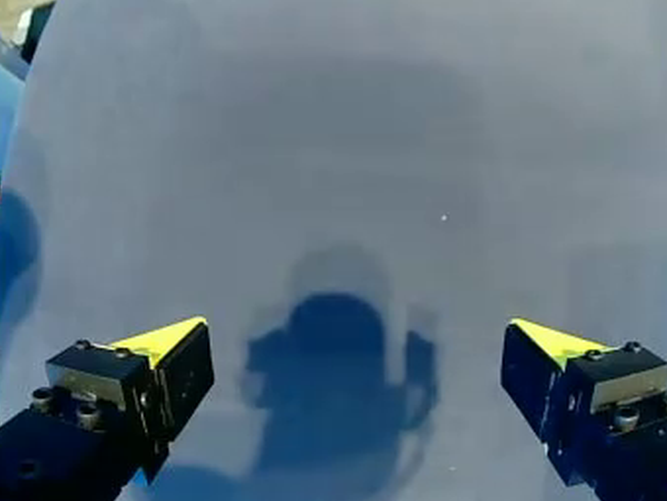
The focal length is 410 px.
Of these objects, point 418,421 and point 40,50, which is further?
point 40,50

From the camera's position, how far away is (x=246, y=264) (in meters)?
0.29

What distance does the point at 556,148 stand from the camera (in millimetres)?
287

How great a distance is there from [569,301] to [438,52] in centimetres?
22.5

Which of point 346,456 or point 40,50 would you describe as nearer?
point 346,456

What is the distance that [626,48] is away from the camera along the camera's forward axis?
29.0cm

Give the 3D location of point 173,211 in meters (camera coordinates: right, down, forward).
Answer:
(-0.120, -0.026, 0.294)

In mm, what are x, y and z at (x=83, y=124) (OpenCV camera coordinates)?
(-222, -99, 302)

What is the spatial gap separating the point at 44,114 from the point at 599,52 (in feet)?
1.73

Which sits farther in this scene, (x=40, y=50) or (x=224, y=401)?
(x=40, y=50)

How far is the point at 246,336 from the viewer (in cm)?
28.6

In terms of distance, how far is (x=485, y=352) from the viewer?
279mm

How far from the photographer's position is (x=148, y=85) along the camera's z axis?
30.2cm

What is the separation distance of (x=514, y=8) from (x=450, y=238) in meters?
0.22

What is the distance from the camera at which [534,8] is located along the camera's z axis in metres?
0.29

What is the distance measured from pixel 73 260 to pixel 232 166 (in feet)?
0.52

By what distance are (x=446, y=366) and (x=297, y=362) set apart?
0.10 meters

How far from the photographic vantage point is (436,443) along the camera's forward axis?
0.28m

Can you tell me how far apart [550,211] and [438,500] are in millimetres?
240

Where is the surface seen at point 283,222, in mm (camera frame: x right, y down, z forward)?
(-35, -19, 290)

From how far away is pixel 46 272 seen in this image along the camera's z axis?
29.3cm
